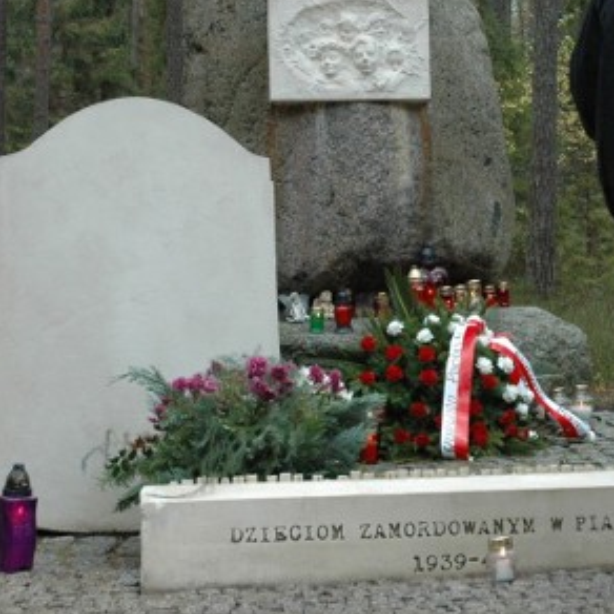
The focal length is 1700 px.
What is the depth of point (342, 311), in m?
9.49
